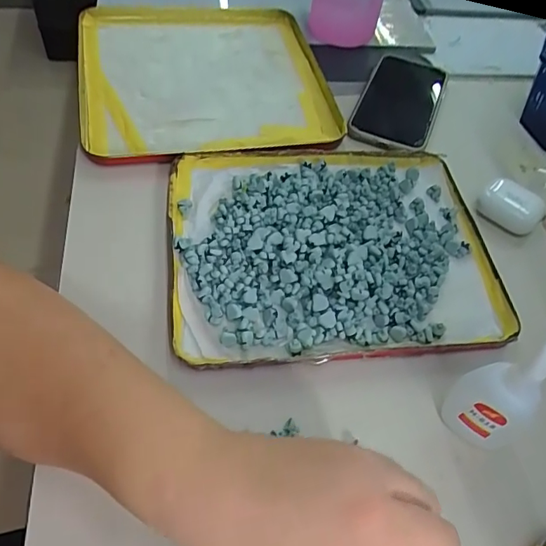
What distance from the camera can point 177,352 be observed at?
321mm

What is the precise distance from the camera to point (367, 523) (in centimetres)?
19.4

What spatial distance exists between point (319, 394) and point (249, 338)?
0.194 feet

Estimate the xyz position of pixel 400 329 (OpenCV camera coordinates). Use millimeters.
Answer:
(90, 40, 351)

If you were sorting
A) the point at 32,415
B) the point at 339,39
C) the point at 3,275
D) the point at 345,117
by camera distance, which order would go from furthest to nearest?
the point at 339,39
the point at 345,117
the point at 3,275
the point at 32,415

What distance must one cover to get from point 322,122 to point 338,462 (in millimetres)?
372

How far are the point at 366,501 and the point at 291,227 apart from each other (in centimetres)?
23.1

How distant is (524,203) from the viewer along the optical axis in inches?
16.88

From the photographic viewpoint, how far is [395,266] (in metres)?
0.380

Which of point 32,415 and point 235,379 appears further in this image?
point 235,379

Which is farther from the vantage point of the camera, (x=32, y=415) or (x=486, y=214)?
(x=486, y=214)

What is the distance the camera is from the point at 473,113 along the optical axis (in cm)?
53.8

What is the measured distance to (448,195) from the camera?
44.3 cm

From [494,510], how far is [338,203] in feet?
0.793

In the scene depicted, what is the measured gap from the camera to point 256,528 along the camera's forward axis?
187mm

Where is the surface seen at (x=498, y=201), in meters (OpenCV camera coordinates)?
(0.196, -0.062, 0.433)

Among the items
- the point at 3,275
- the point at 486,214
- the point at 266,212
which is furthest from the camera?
the point at 486,214

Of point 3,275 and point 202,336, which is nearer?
point 3,275

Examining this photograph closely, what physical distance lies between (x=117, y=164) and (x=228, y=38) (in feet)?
0.817

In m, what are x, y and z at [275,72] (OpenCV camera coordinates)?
(0.002, -0.204, 0.507)

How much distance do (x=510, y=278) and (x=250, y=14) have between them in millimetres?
430

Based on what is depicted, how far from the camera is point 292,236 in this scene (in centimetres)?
38.0

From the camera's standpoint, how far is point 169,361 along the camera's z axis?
321 millimetres
